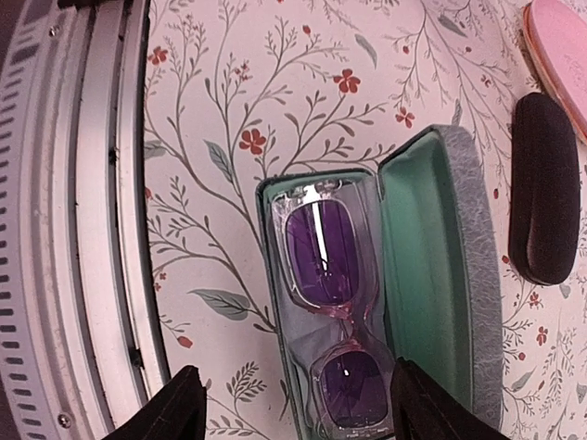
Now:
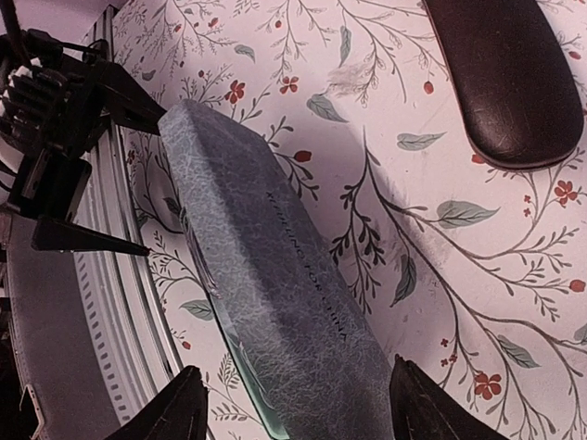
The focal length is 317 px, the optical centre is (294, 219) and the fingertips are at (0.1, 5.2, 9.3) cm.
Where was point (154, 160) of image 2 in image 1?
[202, 84]
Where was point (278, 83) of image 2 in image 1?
[395, 108]
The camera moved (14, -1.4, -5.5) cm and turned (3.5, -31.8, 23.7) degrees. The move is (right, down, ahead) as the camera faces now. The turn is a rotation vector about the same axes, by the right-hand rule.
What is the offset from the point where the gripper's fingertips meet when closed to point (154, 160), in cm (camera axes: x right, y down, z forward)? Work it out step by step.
Same point in image 1: (202, 84)
Lens distortion: large, but it has little effect on this depth
Without the rotation = (202, 84) rotated by (-3.5, 31.8, -23.7) degrees = (337, 121)
Shift in x = 337 - 154 = 183 px
Pixels from centre = 337 - 294 = 43 px
Depth = (focal length * move right - pixels from centre * move ahead) / shift = (317 * 14 - 43 * (-5.5)) / 183 = (4438 - (-236.5)) / 183 = 4674.5 / 183 = 25.5 cm
Right of the camera ≈ -12.3 cm
Down from the camera ≈ -5.1 cm
Offset = (right, down, depth) - fingertips = (-12.3, -5.1, 25.5) - (0.1, 5.2, 9.3) = (-12.4, -10.3, 16.2) cm
Between the fingers? no
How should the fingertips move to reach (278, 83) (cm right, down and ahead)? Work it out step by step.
Same point in image 1: (395, 108)
Lens distortion: large, but it has little effect on this depth
Without the rotation = (395, 108) rotated by (-3.5, 31.8, -23.7) degrees = (565, 7)
Shift in x = 565 - 278 = 287 px
Pixels from centre = 565 - 294 = 271 px
Depth = (focal length * move right - pixels from centre * move ahead) / shift = (317 * 14 - 271 * (-5.5)) / 287 = (4438 - (-1490.5)) / 287 = 5928.5 / 287 = 20.7 cm
Right of the camera ≈ -1.1 cm
Down from the camera ≈ -9.4 cm
Offset = (right, down, depth) - fingertips = (-1.1, -9.4, 20.7) - (0.1, 5.2, 9.3) = (-1.2, -14.6, 11.4) cm
Between the fingers? no
